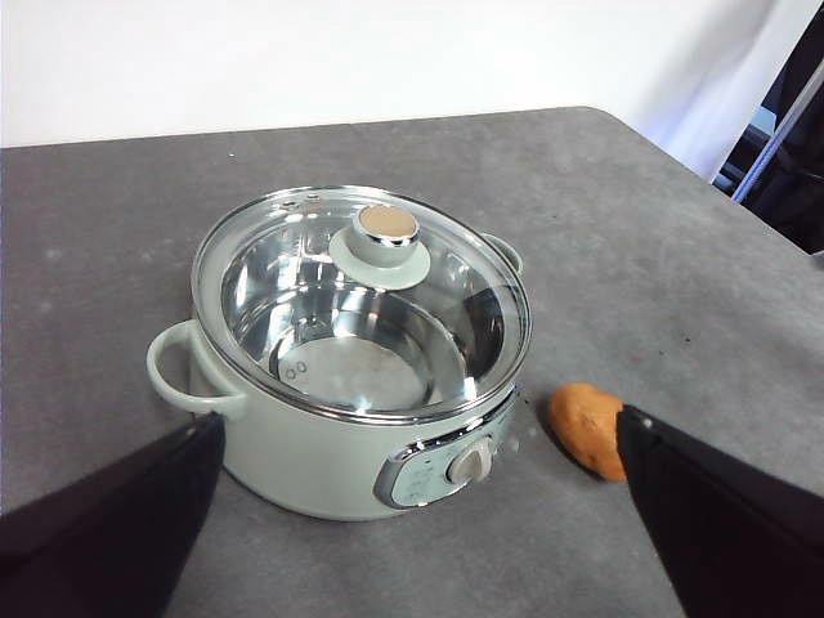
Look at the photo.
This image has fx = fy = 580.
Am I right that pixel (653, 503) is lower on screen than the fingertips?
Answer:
Yes.
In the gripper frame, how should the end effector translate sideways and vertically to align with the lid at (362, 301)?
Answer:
Left by 54mm / down by 106mm.
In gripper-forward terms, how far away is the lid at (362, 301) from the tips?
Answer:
382mm.
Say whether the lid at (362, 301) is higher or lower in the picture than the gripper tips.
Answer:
Higher.
